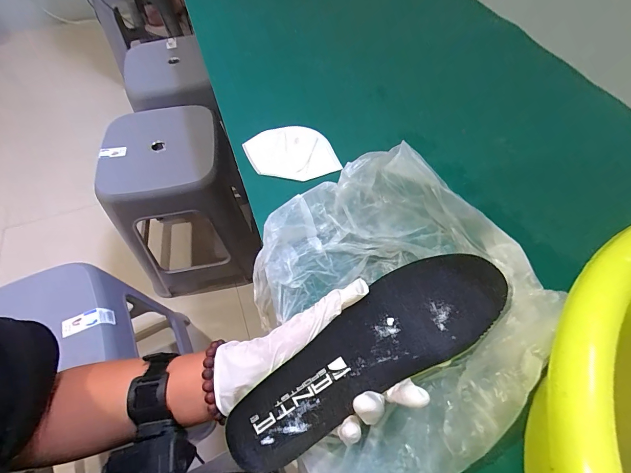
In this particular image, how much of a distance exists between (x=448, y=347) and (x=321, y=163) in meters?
0.289

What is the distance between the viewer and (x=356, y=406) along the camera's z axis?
24.5cm

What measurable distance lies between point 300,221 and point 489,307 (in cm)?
20.6

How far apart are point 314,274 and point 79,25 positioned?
187.2 cm

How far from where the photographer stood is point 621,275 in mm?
196

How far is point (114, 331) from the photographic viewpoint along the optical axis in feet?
2.037

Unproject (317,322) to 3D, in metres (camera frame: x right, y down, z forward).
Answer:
(0.002, 0.075, 0.293)

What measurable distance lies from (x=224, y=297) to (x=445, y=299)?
0.960 m

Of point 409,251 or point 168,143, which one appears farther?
point 168,143

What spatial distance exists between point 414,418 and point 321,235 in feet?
0.671

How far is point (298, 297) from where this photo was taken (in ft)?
1.181

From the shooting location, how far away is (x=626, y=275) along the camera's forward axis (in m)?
0.196

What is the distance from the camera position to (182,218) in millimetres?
1265

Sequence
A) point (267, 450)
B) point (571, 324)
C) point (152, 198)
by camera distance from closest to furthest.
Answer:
point (571, 324), point (267, 450), point (152, 198)

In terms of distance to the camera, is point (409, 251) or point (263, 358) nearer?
point (263, 358)

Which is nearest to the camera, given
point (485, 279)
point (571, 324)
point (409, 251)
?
point (571, 324)

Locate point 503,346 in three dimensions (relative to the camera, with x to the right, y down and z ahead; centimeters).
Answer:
(16.8, 9.8, 30.0)

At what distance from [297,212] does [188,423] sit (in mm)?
228

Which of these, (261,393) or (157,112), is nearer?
(261,393)

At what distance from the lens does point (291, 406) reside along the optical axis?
0.282 metres

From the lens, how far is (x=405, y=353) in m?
0.294

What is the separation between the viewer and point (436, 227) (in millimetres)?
404

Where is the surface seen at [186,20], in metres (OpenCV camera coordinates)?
(-0.556, -0.935, 1.451)
